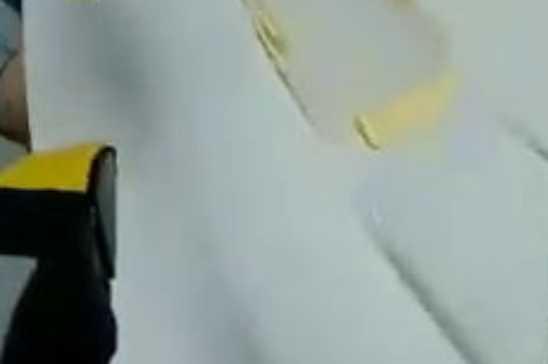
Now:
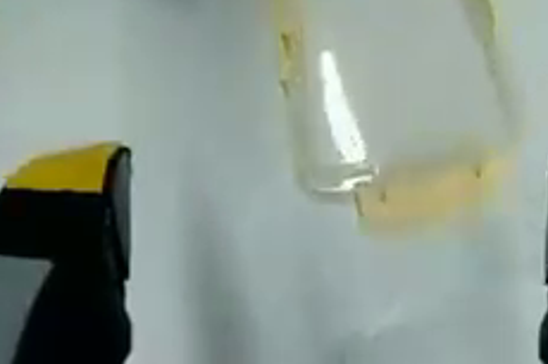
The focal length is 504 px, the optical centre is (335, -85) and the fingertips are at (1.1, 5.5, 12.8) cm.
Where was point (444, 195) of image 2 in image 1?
[409, 113]
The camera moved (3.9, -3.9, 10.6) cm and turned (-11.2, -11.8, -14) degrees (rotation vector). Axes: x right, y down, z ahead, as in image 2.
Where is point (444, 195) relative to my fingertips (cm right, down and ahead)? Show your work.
Same point in image 1: (409, 113)
Lens distortion: too large to triangulate
Depth ≈ 19.1 cm
Right of the camera ≈ 4.8 cm
Down from the camera ≈ 12.2 cm
Offset = (right, down, depth) − fingertips = (4.8, 12.2, 19.1) − (1.1, 5.5, 12.8) = (3.7, 6.7, 6.3) cm
Would the fingertips close on that exact spot? no
